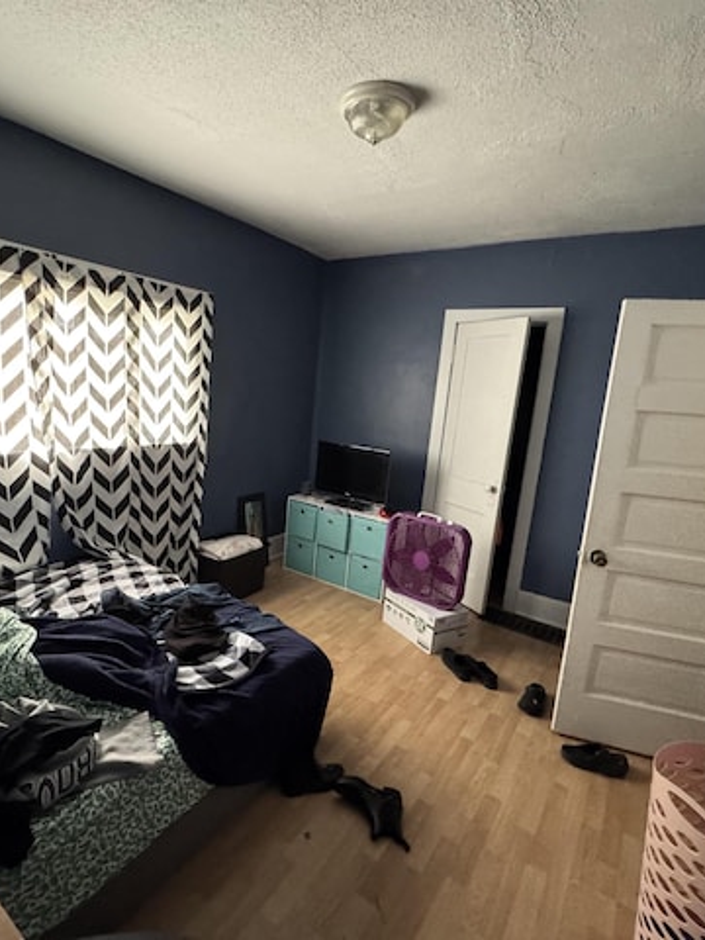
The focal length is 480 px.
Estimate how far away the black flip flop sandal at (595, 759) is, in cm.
195.3
